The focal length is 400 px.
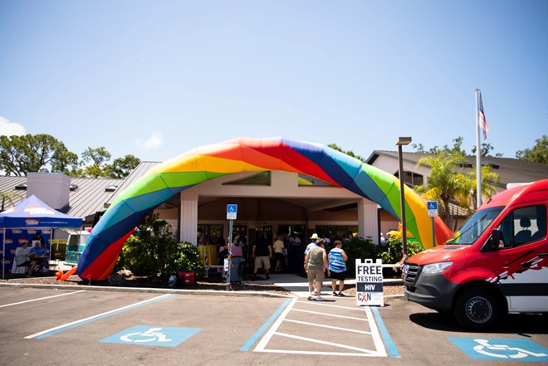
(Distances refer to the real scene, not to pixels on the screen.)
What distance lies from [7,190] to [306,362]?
32819 millimetres

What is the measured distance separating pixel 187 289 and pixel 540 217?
9.75 meters

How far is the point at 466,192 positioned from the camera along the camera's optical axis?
17766 mm

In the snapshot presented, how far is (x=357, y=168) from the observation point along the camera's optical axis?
14008 mm

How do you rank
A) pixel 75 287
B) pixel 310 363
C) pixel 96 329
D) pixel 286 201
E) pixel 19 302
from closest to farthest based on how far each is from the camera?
pixel 310 363 → pixel 96 329 → pixel 19 302 → pixel 75 287 → pixel 286 201

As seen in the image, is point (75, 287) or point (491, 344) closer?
point (491, 344)

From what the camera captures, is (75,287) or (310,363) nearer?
(310,363)

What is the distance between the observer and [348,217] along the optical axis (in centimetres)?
2439

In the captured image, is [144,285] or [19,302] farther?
[144,285]

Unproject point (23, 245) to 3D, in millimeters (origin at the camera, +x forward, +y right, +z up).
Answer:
(16547, -10342, -2573)

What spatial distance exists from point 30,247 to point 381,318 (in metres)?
15.2

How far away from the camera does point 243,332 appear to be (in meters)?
6.96

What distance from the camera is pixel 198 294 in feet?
37.9

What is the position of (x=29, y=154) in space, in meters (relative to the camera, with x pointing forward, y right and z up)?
(48.34, -29.51, 3.41)

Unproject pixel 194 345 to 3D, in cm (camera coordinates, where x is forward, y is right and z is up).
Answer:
(604, -120, -245)

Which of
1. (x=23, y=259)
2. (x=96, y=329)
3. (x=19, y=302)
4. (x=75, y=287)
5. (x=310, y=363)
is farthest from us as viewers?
(x=23, y=259)

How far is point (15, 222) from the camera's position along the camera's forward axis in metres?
14.9

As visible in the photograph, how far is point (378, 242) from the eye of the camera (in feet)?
52.6

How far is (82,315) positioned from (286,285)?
6.89 metres

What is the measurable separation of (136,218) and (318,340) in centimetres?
845

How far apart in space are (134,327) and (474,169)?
67.7 ft

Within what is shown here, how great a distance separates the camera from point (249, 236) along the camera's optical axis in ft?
76.5

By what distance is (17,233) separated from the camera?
59.5 ft
